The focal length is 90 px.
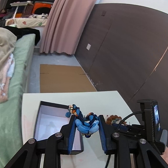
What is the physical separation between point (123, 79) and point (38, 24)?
1550 millimetres

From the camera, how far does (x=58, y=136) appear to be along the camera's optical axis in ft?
0.23

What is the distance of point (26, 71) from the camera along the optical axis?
491mm

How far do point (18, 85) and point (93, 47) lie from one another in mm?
1176

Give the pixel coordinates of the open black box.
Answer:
(39, 121)

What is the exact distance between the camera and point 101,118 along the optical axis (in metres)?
0.10

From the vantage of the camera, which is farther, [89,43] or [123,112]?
[89,43]

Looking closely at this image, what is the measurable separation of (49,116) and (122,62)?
826 millimetres

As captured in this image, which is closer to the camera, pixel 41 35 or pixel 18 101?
pixel 18 101

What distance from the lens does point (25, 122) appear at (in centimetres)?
19.6

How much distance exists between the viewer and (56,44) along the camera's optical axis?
1.46 m

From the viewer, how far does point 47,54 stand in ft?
5.10

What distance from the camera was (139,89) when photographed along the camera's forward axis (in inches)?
26.11

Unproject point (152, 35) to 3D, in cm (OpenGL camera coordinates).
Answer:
(56.6, 43.5, -52.4)

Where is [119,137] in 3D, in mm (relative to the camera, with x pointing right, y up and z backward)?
(32, -48, -66)

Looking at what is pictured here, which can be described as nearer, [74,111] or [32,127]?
[74,111]

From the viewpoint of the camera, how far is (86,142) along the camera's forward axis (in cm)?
21.5

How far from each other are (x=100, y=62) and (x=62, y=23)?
0.94m
